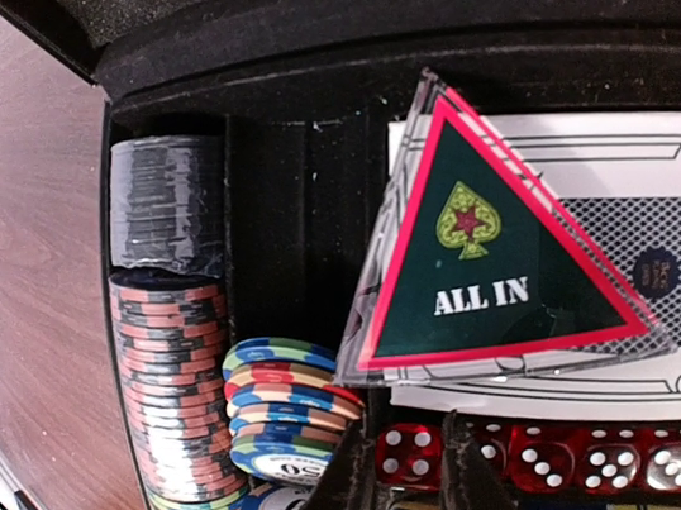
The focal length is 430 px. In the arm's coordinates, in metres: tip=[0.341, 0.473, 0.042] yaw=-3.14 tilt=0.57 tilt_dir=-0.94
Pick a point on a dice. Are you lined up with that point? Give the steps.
Dice: pixel (408, 447)
Spot straight below the gripper: (408, 437)
Error right in the image ≈ 0.000 m
Error up in the image ≈ -0.002 m
Image right, in the arm's axes = (cos(yaw), sin(yaw)) = (cos(-3.14), sin(-3.14)) = (-1.000, -0.002)
Image up, in the arm's axes = (-sin(yaw), cos(yaw)) = (0.002, -1.000)
Move = error right × image right + error up × image up = 0.000 × (-1.000, -0.002) + (-0.002) × (0.002, -1.000) = (0.000, 0.002) m
New position = tip + move = (0.341, 0.473) + (0.000, 0.002) = (0.341, 0.475) m
Length of the move = √(0.000² + 0.002²) = 0.002 m
Lined up (within 0.02 m)? 0.002 < 0.02, so yes
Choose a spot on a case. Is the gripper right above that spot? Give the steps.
Case: pixel (295, 65)
Spot straight below the gripper: (408, 437)
Error right in the image ≈ -0.017 m
Error up in the image ≈ 0.084 m
Image right, in the arm's axes = (cos(yaw), sin(yaw)) = (cos(-3.14), sin(-3.14)) = (-1.000, -0.002)
Image up, in the arm's axes = (-sin(yaw), cos(yaw)) = (0.002, -1.000)
Move = error right × image right + error up × image up = -0.017 × (-1.000, -0.002) + 0.084 × (0.002, -1.000) = (0.017, -0.084) m
New position = tip + move = (0.341, 0.473) + (0.017, -0.084) = (0.358, 0.389) m
Length of the move = √(0.017² + (-0.084)²) = 0.086 m
Lined up (within 0.02 m)? 0.086 ≥ 0.02, so no
